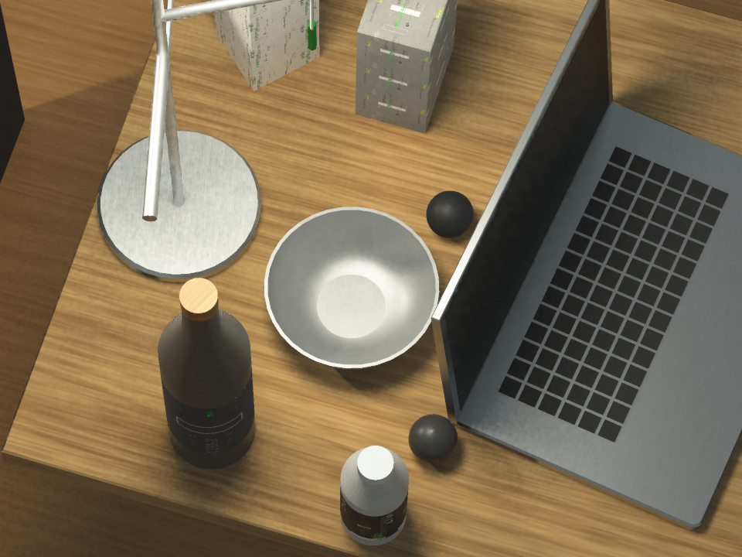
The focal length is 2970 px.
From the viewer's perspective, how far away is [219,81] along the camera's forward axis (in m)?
2.731

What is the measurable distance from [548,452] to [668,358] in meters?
0.140

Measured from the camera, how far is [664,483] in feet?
8.437

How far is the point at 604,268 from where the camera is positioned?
2.649 m

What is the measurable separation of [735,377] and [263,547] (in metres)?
0.834

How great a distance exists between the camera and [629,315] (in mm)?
2632

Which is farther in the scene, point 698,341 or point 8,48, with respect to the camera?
point 8,48

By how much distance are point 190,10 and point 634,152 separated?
53.9cm

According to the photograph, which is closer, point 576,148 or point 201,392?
point 201,392

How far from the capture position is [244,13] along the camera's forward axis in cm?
260.5

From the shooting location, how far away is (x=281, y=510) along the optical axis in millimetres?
2570

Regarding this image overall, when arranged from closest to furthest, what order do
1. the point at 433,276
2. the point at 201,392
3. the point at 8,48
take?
the point at 201,392, the point at 433,276, the point at 8,48

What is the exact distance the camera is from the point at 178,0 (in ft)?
9.067

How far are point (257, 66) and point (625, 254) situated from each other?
373mm

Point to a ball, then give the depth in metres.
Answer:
(433, 439), 2.553 metres

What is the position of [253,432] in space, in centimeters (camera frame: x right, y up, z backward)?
(-10.2, -13.4, -257.9)

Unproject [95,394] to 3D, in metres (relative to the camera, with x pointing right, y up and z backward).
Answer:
(-0.242, -0.102, -2.609)

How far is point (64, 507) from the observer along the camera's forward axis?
3.303m

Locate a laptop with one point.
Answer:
[604, 297]
